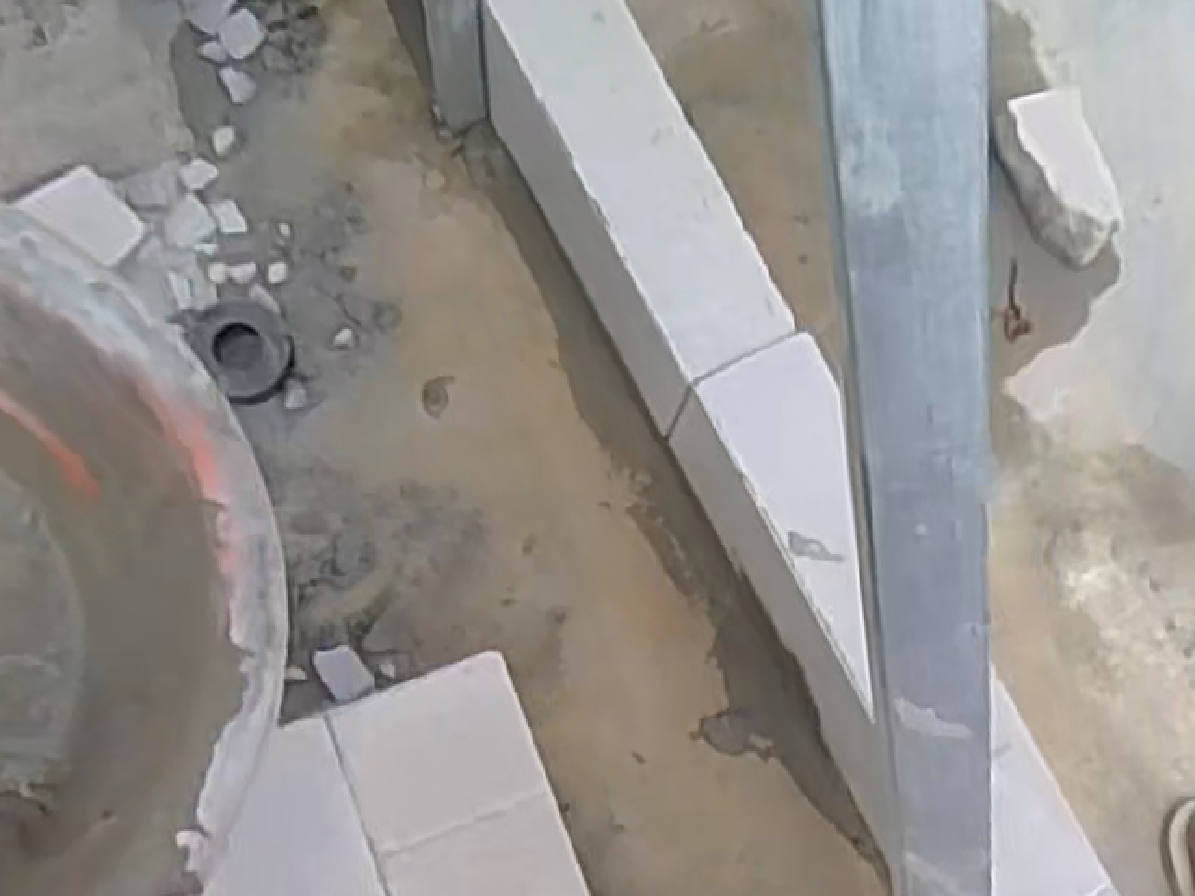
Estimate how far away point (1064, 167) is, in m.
1.17
